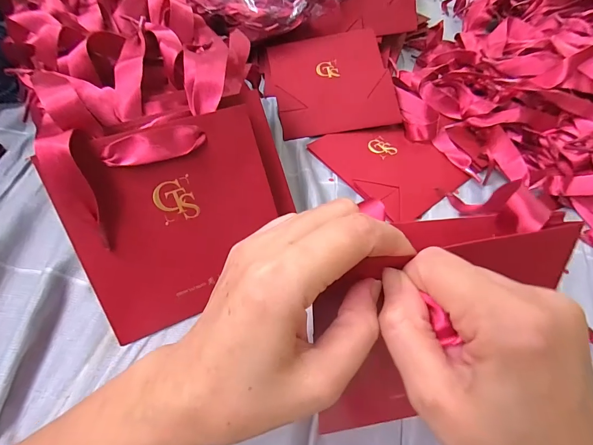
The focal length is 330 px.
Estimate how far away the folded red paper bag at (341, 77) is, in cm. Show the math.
Edge pixels: (264, 95), (389, 71)
Actual size ~ 15.6 cm
Size in pixels = sqrt((389 - 264)**2 + (95 - 71)**2) = 127 px
Distance = focal length * actual size / size in pixels = 330 * 15.6 / 127 = 40.5 cm
